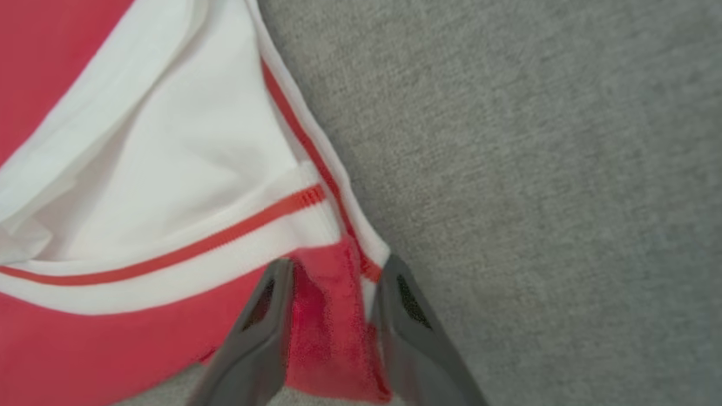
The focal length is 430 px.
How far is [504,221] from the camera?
90mm

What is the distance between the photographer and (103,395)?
133 millimetres

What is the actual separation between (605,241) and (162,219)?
108 mm

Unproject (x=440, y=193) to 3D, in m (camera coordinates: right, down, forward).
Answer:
(0.017, -0.002, 0.095)

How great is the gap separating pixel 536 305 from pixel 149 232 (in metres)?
0.10

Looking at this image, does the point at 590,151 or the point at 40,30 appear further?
the point at 40,30

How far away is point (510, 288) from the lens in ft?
0.29

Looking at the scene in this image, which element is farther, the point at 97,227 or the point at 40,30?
the point at 40,30

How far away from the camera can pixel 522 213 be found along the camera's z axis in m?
0.09

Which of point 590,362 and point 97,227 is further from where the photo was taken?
point 97,227

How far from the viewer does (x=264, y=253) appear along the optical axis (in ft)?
0.36

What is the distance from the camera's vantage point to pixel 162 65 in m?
0.12

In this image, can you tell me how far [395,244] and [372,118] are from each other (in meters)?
0.03

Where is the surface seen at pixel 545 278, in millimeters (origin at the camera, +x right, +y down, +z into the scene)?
(36, 15, 87)

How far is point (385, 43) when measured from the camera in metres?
0.10

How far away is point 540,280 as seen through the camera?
0.09 metres

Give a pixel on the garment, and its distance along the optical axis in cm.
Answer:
[23,37], 15.3 cm

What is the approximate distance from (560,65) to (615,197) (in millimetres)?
27
